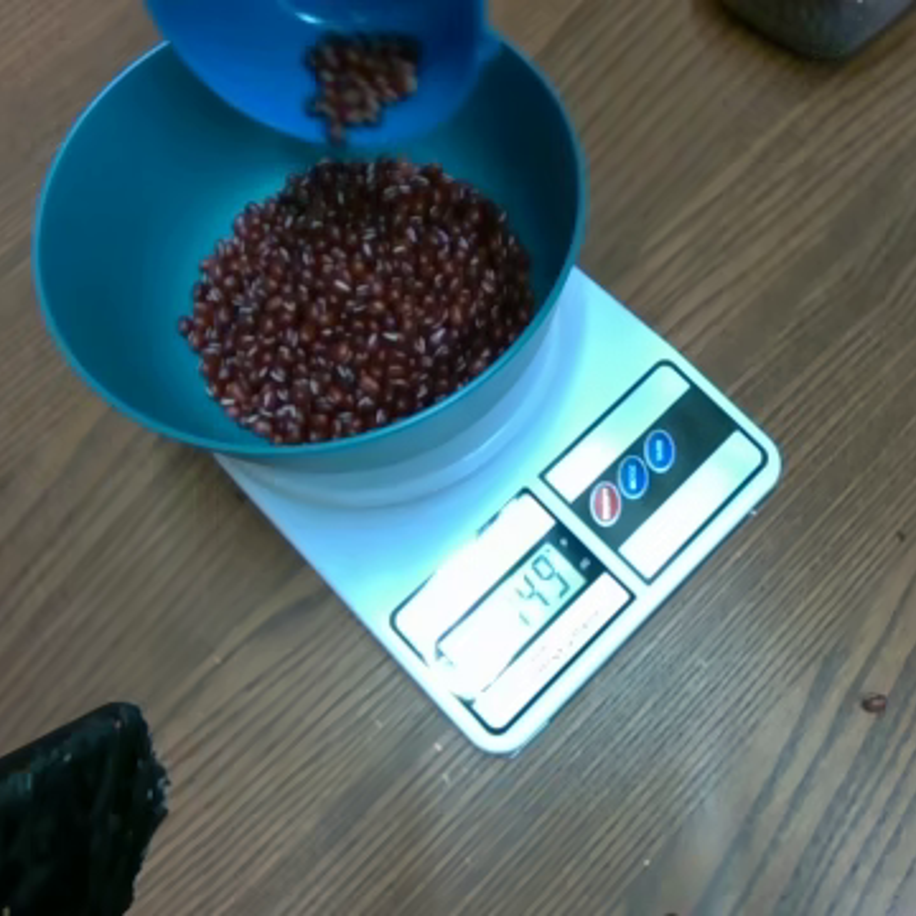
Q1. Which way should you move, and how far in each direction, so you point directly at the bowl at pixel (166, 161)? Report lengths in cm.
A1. left 14.0 cm / up 3.9 cm

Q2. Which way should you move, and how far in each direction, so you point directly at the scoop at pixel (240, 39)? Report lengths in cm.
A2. left 10.7 cm / up 7.8 cm

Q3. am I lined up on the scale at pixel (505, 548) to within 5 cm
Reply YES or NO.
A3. NO

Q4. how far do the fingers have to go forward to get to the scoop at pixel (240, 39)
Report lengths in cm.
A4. 23.4 cm

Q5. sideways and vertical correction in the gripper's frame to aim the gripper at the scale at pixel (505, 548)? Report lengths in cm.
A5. left 2.1 cm / down 8.4 cm

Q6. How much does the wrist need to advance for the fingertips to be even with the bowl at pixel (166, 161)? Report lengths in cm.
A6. 23.5 cm

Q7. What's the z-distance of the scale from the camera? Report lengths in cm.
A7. 29.3 cm

